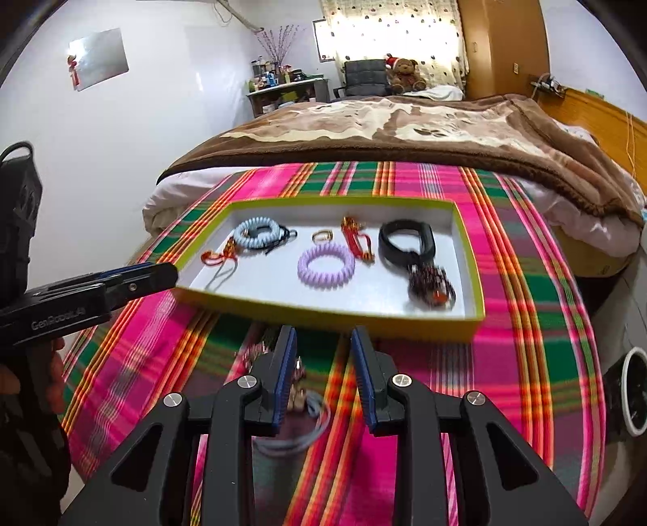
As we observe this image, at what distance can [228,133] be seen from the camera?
871mm

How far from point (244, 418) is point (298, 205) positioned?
25.9cm

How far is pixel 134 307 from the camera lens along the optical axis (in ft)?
0.792

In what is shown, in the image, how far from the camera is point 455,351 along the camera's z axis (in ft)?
0.512

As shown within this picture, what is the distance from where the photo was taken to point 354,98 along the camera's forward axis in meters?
1.744

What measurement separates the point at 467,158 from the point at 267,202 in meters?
0.438

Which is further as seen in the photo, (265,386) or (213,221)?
(213,221)

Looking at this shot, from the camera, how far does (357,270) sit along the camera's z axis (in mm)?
226

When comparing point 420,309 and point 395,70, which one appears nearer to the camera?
point 420,309

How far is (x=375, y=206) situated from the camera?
0.263 metres

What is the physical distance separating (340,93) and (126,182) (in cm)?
207.3

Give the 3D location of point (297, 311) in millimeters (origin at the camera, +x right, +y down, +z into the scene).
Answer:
(-17, 27, 171)

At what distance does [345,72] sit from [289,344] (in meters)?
2.720

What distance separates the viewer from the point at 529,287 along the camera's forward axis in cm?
17.3

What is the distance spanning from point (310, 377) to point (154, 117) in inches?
71.16

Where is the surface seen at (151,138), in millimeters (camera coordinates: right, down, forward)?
(-1097, -862, 1156)

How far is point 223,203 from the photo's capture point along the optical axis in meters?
0.395

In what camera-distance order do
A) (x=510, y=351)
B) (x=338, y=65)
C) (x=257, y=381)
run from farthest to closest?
(x=338, y=65) → (x=510, y=351) → (x=257, y=381)

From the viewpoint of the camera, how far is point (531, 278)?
0.179m

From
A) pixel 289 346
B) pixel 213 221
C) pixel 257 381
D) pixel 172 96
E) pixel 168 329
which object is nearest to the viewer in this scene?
pixel 257 381

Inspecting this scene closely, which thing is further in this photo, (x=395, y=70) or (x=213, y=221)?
(x=395, y=70)

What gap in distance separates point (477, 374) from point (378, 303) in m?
0.097

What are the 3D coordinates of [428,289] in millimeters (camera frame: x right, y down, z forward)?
(84, 14, 183)
